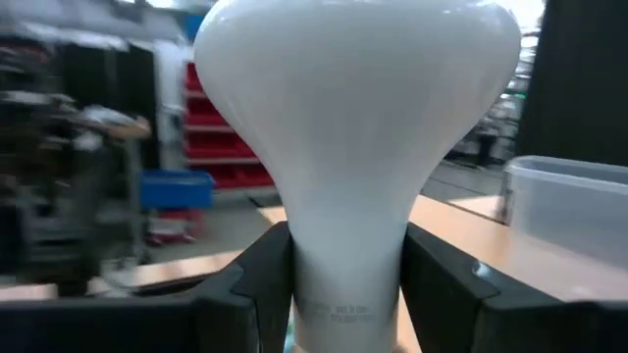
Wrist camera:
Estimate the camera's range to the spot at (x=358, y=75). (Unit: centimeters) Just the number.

6.6

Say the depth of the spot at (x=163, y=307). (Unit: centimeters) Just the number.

3.4

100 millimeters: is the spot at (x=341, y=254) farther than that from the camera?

No

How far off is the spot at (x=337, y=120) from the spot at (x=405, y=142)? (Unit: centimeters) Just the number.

1.8

